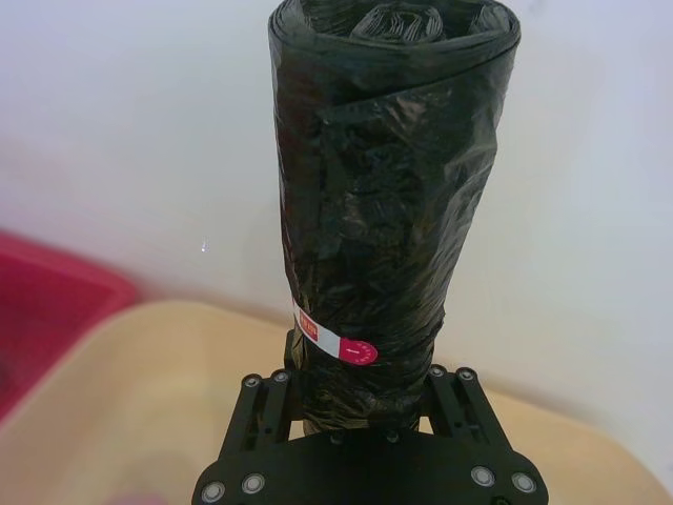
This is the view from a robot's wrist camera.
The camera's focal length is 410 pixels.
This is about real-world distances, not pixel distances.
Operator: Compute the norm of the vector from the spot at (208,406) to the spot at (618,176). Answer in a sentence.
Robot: Measured in 3D, the distance from the spot at (208,406) to the spot at (618,176) is 27.9 cm.
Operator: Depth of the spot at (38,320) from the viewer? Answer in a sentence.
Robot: Measured from the camera, the spot at (38,320) is 30.1 cm away.
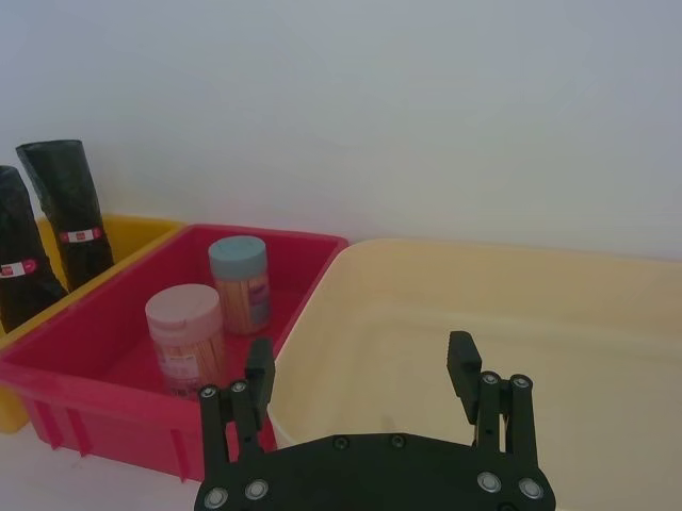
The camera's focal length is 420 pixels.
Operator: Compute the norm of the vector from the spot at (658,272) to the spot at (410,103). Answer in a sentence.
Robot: Measured in 3D, the distance from the spot at (658,272) to the spot at (410,103) is 23.9 cm.
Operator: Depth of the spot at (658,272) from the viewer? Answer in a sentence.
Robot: Measured from the camera, the spot at (658,272) is 32.9 cm away.
